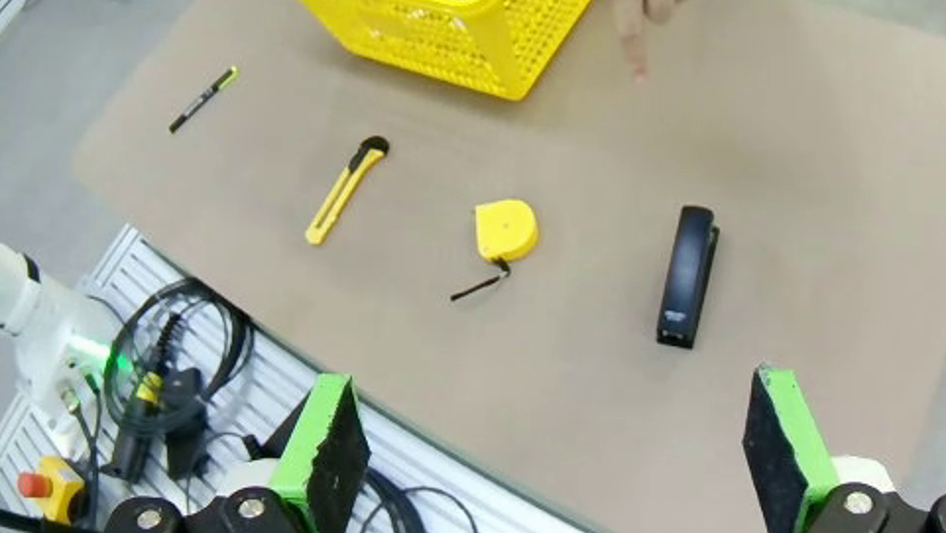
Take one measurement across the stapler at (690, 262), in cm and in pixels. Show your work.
Actual span ≈ 12.0 cm
Endpoints: (672, 344), (704, 206)
Apparent span = √((704 − 672)² + (344 − 206)²) = 142 px
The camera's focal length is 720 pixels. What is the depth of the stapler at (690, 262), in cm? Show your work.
Depth = focal length × actual span / apparent span = 720 × 12.0 / 142 = 60.8 cm
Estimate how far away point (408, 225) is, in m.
0.736
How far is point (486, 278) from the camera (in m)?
0.679
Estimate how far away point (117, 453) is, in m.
0.777
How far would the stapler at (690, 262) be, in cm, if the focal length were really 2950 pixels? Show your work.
Depth = focal length × actual span / apparent span = 2950 × 12.0 / 142 = 249.3 cm
